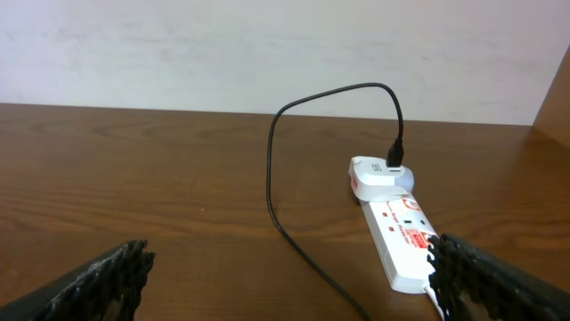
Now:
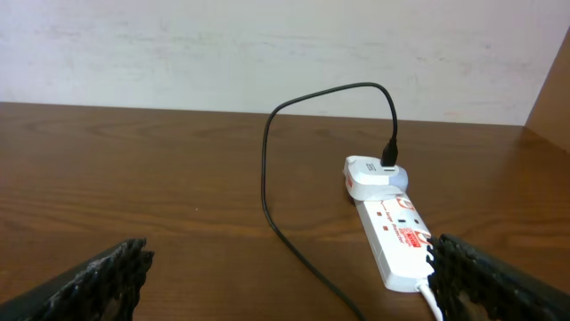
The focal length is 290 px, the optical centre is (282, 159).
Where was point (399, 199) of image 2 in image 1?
[405, 199]
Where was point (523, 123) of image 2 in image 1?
[530, 123]
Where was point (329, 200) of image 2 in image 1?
[335, 200]
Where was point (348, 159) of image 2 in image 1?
[353, 159]
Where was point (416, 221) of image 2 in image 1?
[422, 222]
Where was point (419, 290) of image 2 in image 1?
[426, 291]
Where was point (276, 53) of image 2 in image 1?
[281, 53]
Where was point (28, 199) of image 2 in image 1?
[36, 199]
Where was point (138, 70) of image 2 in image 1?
[144, 72]
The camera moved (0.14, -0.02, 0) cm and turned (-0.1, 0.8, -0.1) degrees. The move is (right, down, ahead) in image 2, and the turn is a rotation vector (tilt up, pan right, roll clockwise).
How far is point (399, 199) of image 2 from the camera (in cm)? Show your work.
Same point in image 1: (405, 199)
Lens distortion: small
With the camera's turn undone = (405, 199) rotated by (0.1, -0.8, 0.1) degrees = (400, 198)
Disparity in x = 400 - 399 = 1 px, too small to triangulate
Depth ≈ 34.9 cm
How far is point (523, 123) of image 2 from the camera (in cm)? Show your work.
Same point in image 1: (530, 123)
Lens distortion: small
With the camera's turn undone = (530, 123) rotated by (0.1, -0.8, 0.1) degrees = (523, 123)
Disparity in x = 523 - 523 = 0 px, too small to triangulate
Depth ≈ 64.1 cm
